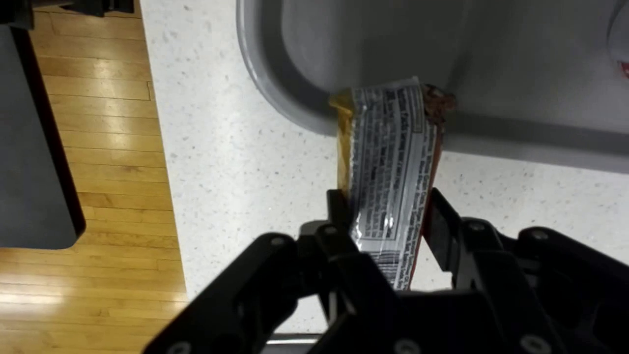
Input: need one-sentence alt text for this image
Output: A black robotic gripper holds a wrapped packet over a speckled white countertop, next to a grey tray.
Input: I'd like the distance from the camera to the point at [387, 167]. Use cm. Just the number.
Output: 14.2
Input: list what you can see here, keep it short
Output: black gripper, wrapped packet, grey tray, speckled white counter, wood floor, dark flat panel
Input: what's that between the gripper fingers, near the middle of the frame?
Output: It's a wrapped packet, probably a snack bar, with small print on a silvery label.
